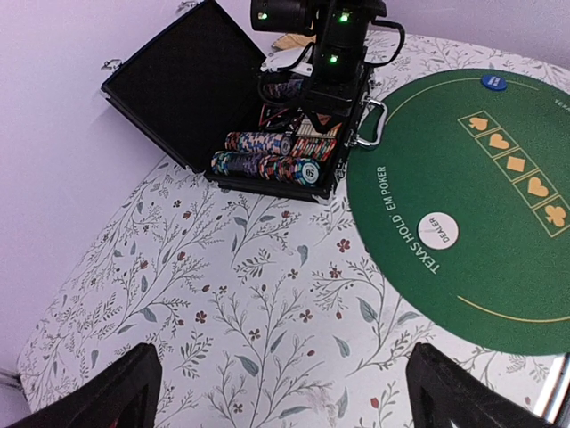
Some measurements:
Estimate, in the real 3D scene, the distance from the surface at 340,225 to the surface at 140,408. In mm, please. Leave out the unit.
316
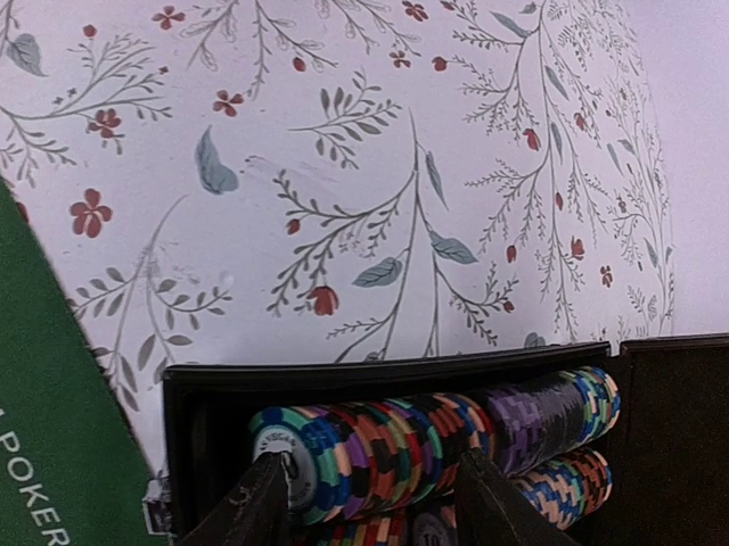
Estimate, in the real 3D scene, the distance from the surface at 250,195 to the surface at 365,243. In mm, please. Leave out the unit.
50
